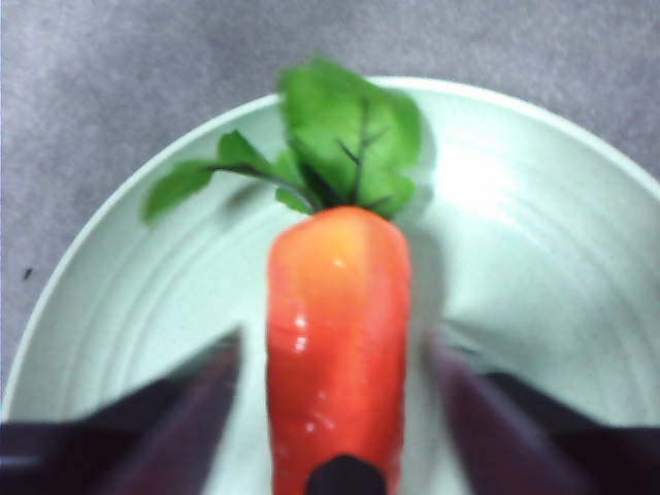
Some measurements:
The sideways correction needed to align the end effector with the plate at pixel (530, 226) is 6 centimetres to the right.
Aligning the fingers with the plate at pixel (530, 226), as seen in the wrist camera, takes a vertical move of 3 centimetres up.
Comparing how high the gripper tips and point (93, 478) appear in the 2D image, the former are higher.
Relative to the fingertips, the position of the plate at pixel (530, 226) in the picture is higher.
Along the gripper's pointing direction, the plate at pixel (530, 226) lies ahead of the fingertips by 2 centimetres.
